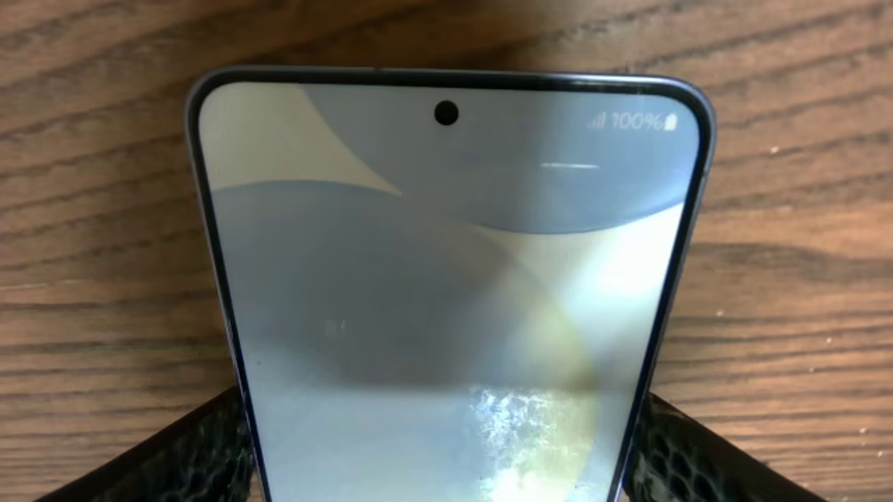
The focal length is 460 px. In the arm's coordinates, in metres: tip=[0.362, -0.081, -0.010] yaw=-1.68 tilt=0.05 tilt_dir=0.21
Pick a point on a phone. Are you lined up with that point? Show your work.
Phone: pixel (451, 209)
Where the gripper would land: (443, 412)
Gap right in the picture ≈ 0.001 m
Gap up in the picture ≈ 0.048 m
Picture right, in the arm's axes = (cos(yaw), sin(yaw)) = (cos(-1.68), sin(-1.68)) = (-0.109, -0.994)
Picture up, in the arm's axes = (-sin(yaw), cos(yaw)) = (0.994, -0.109)
Move = gap right × picture right + gap up × picture up = 0.001 × (-0.109, -0.994) + 0.048 × (0.994, -0.109) = (0.048, -0.006) m
Goal = tip + move = (0.362, -0.081) + (0.048, -0.006) = (0.410, -0.087) m
Length of the move = √(0.048² + (-0.006)²) = 0.048 m
Lined up (within 0.02 m)? 0.048 ≥ 0.02, so no
